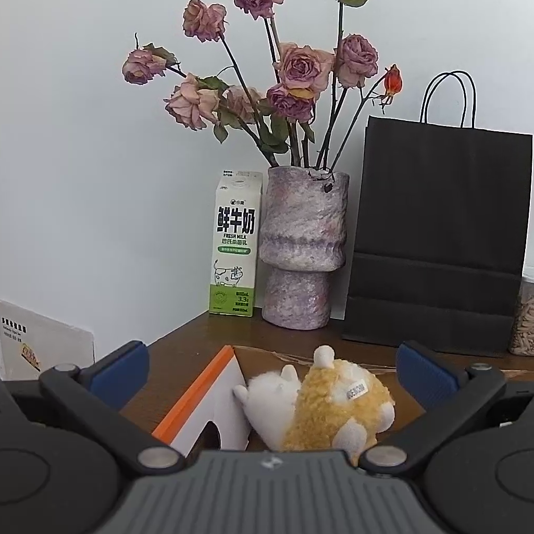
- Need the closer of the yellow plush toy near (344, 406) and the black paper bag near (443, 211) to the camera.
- The yellow plush toy is nearer.
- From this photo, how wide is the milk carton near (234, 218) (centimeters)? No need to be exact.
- Roughly 7 centimeters.
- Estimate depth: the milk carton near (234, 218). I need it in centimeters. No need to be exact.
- Looks like 61 centimeters.
